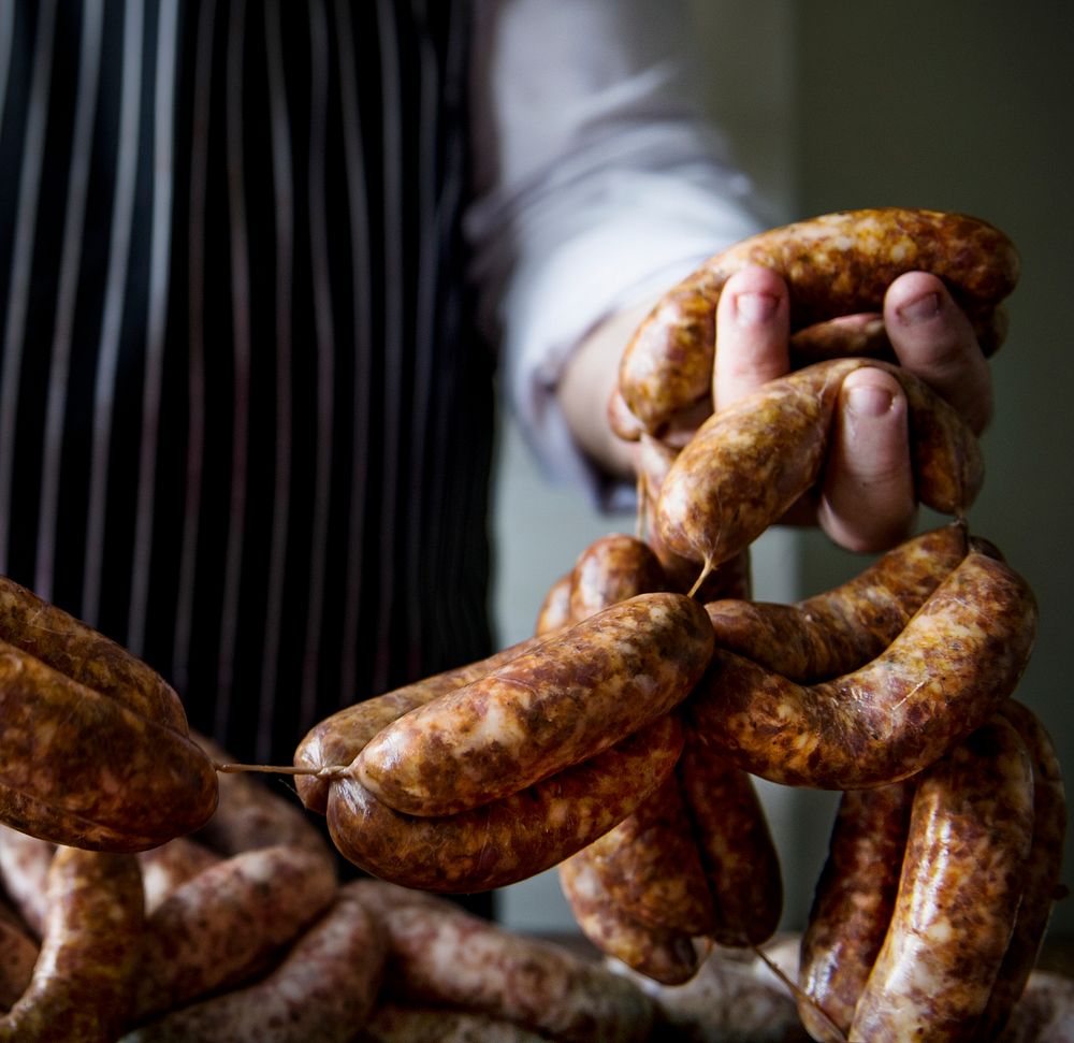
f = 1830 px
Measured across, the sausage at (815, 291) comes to 2.9 cm.
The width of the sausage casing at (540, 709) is 2.8 cm.
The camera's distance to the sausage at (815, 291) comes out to 53.0 cm.
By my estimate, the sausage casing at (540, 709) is 42.8 cm from the camera.
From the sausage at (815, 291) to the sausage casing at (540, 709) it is 17.1 cm.
